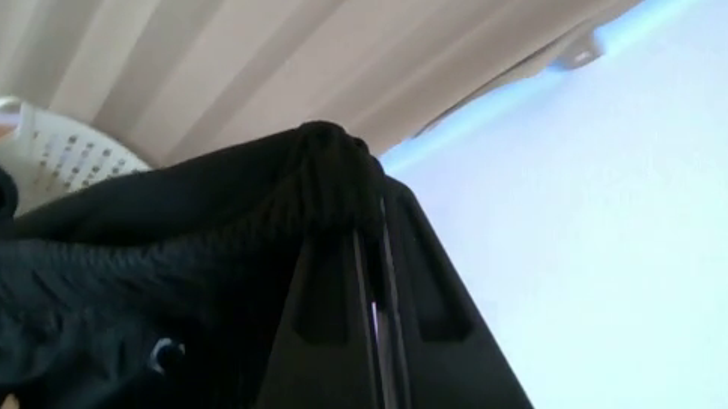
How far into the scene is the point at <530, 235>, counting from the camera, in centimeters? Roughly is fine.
Roughly 83 cm.
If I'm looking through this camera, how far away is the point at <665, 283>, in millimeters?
It's about 664 mm away.
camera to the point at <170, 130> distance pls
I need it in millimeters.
I'd estimate 1153 mm.
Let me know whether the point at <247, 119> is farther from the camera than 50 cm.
yes
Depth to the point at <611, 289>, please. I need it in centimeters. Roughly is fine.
70 cm or so.
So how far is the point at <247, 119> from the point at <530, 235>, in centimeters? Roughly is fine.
Best guess: 65 cm.
